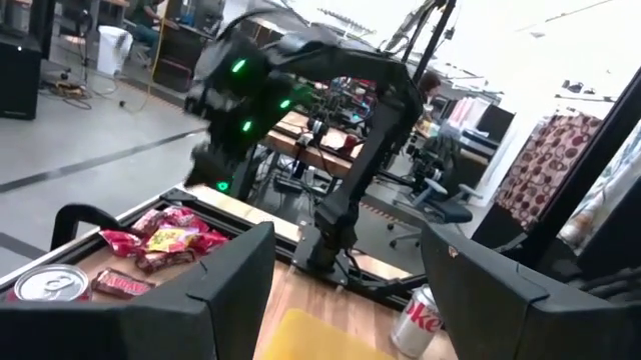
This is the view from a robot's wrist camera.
Prompt: My fingers vs the red can at (x=52, y=283): how far apart, left to right? (in centimetres) Answer in a sentence.
Response: The arm's lateral step to align the jaws with the red can at (x=52, y=283) is 27.1 cm left.

Prompt: How deep is the red can at (x=52, y=283) relative to the fingertips, in the gripper's pointing direction? (in centimetres) Answer in a sentence.
Response: The red can at (x=52, y=283) lies ahead of the gripper tips, along the gripper axis, by 16.0 cm.

